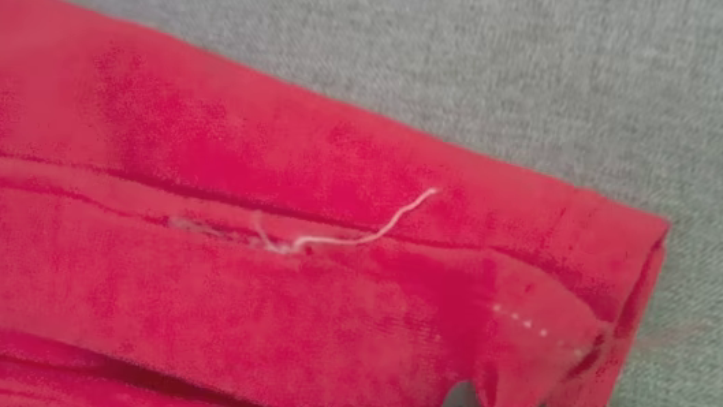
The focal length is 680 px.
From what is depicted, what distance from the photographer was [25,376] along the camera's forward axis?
127mm

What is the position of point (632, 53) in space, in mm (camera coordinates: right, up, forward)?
(55, 31, 135)

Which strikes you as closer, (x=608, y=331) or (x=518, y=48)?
(x=608, y=331)

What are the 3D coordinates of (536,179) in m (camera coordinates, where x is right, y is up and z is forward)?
(0.031, 0.004, 0.118)

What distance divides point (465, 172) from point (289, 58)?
0.161 ft

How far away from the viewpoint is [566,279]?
109 millimetres

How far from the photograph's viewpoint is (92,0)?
16.1cm

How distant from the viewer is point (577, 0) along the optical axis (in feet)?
0.46

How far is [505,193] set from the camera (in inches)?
4.62

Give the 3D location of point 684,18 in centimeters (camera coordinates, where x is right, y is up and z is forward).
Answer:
(6.7, 3.9, 13.6)

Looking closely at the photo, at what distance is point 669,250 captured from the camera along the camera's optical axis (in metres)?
0.12

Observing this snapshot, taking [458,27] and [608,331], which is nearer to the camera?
[608,331]

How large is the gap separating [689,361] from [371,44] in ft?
0.29

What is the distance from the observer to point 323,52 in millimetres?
147

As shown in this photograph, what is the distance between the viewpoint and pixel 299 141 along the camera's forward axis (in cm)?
12.8

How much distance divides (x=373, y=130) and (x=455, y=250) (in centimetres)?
3.0

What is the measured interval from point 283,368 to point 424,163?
4.3 cm

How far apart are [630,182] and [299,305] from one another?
0.218 feet

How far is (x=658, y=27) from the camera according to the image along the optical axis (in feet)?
0.45
